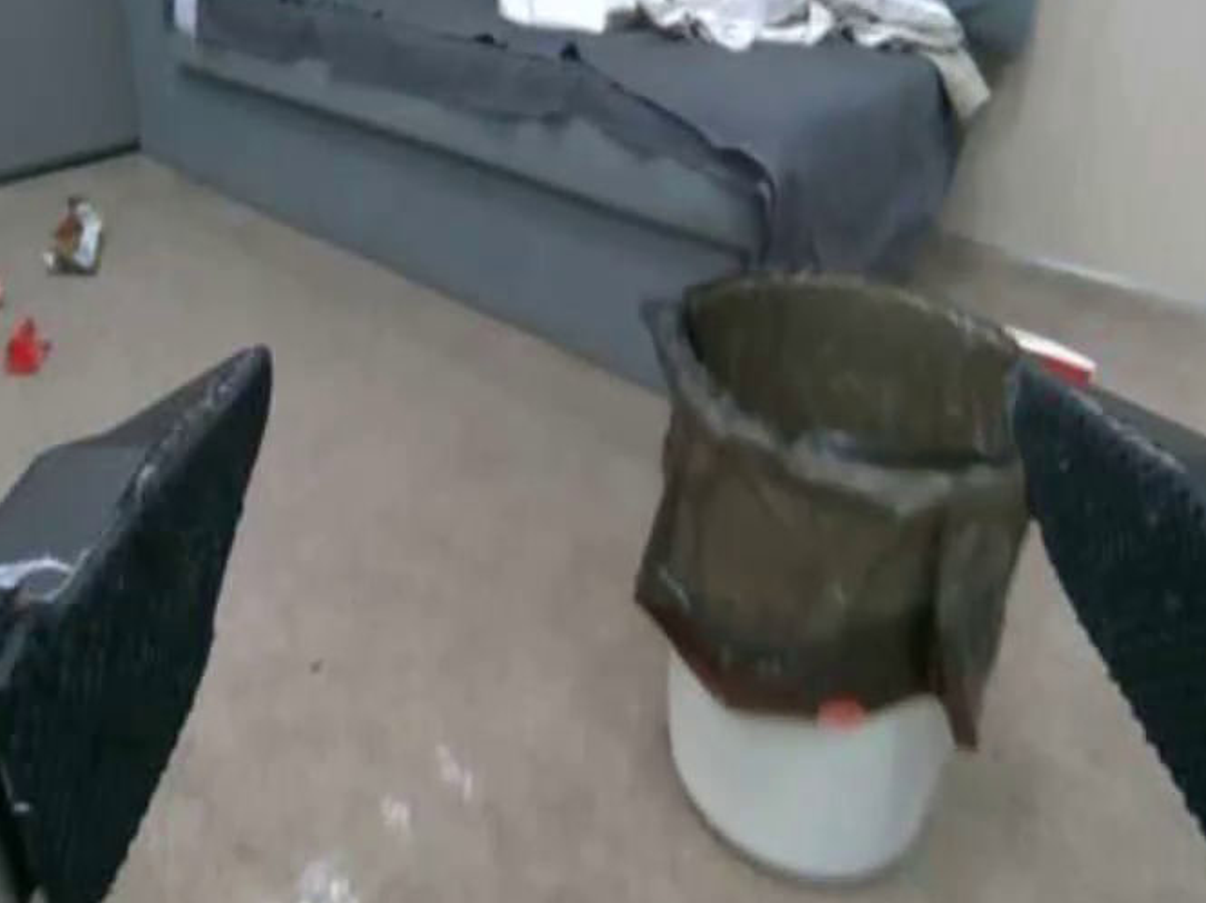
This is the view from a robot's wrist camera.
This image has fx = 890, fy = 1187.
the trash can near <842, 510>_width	22 centimetres
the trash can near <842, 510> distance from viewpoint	46 centimetres
